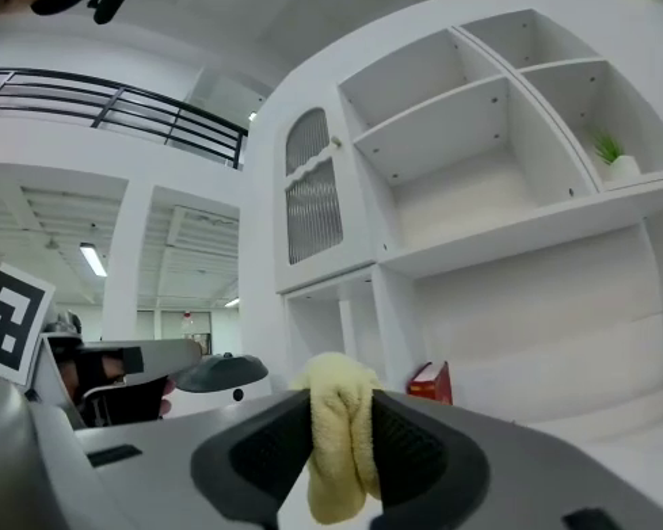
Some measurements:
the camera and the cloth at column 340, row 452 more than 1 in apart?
yes
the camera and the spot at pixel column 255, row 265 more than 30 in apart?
yes
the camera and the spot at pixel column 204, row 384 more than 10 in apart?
yes
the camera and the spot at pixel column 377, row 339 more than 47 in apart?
no
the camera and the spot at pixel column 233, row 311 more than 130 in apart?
yes
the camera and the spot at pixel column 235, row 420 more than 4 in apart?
no
